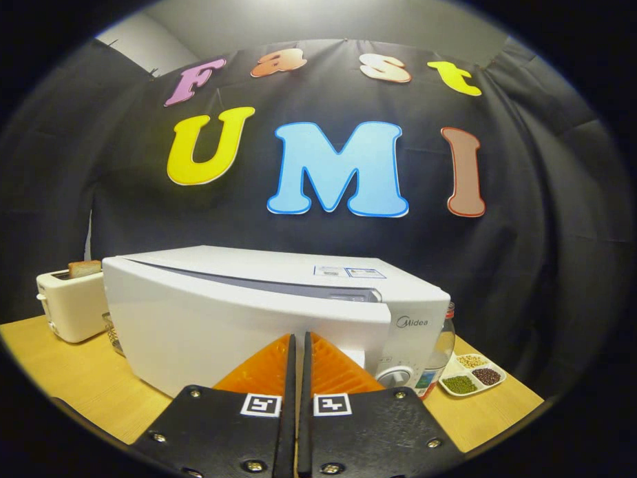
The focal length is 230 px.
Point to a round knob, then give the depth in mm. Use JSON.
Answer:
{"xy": [397, 375], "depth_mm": 172}

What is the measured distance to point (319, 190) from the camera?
0.540 m

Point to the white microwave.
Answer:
(272, 291)

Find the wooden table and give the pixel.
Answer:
(80, 382)

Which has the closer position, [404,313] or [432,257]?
[404,313]

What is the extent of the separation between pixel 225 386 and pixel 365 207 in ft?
1.666

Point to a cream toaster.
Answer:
[71, 305]

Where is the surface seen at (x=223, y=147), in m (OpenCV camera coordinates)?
(-0.272, -0.309, 0.568)

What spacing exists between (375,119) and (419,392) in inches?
27.28

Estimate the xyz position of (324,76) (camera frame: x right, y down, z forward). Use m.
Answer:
(0.032, -0.623, 0.565)

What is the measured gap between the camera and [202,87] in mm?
605

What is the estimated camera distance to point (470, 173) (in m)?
0.511

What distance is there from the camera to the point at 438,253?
522 mm

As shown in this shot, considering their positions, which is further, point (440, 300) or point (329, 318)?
point (440, 300)

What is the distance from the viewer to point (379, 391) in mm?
68

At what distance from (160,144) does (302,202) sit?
1.943ft

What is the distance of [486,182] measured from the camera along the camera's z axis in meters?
0.508

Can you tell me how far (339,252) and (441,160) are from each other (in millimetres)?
403

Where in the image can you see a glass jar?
(443, 346)

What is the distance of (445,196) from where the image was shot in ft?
1.695

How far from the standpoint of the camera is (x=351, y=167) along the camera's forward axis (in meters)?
0.534

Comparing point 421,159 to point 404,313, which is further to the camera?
point 421,159
